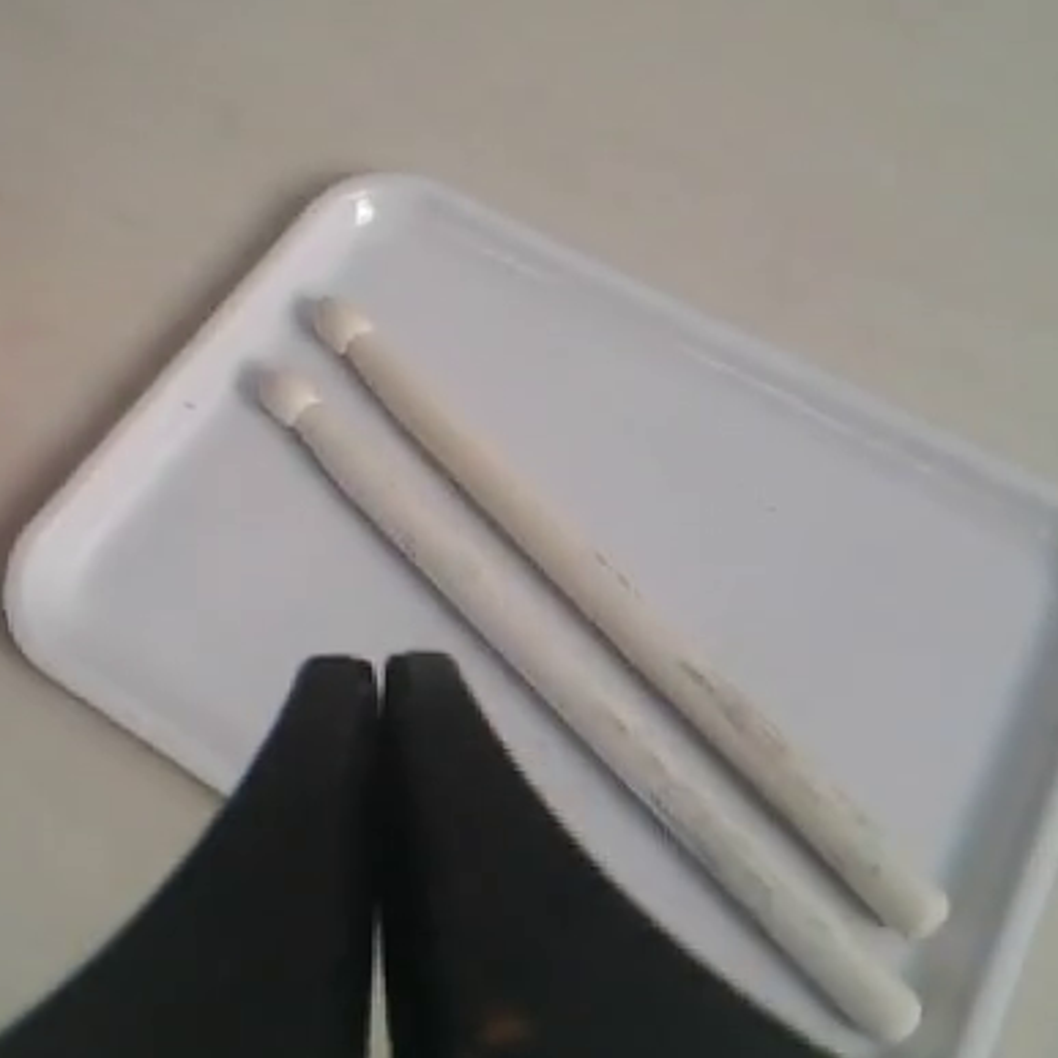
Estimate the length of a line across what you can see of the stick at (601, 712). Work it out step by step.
Physical span ≈ 23.3 cm
Endpoints: (274, 372), (908, 1032)
Span in pixels = √((908 - 274)² + (1032 - 372)²) = 915 px
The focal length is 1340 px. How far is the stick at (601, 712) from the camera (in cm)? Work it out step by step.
Depth = focal length · physical span / span in pixels = 1340 · 23.3 / 915 = 34.1 cm
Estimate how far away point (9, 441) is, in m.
0.395
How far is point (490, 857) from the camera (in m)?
0.083
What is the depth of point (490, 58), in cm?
48.5
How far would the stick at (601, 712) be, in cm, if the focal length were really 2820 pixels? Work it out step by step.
Depth = focal length · physical span / span in pixels = 2820 · 23.3 / 915 = 71.8 cm
